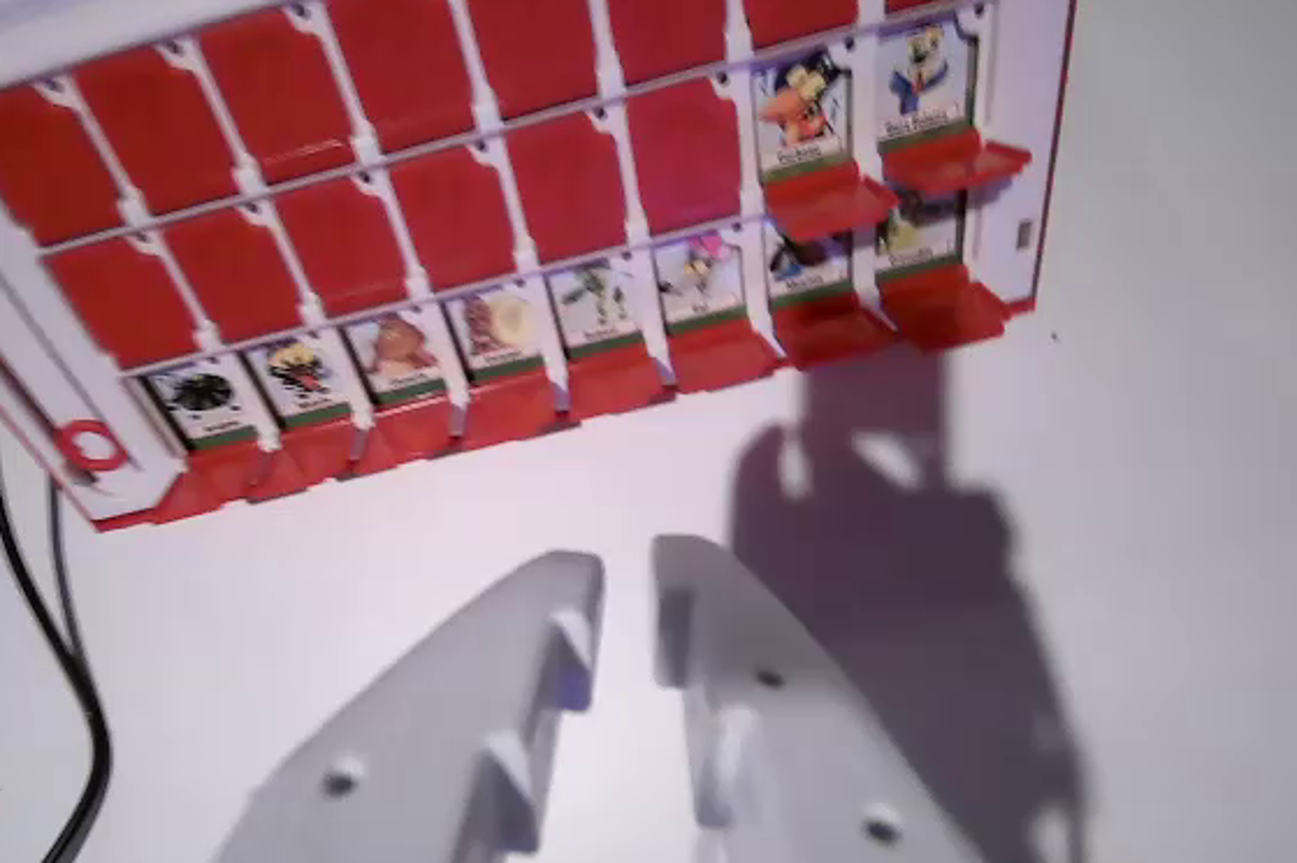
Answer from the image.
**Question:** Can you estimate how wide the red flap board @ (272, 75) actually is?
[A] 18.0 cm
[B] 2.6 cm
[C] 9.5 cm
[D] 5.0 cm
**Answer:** B

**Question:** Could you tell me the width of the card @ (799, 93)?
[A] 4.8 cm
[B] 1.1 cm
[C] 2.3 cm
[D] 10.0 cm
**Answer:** C

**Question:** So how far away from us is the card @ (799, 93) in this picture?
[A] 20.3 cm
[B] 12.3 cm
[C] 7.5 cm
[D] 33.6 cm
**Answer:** A

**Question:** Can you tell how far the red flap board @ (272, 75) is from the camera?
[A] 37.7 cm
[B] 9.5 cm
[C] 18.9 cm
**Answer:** C

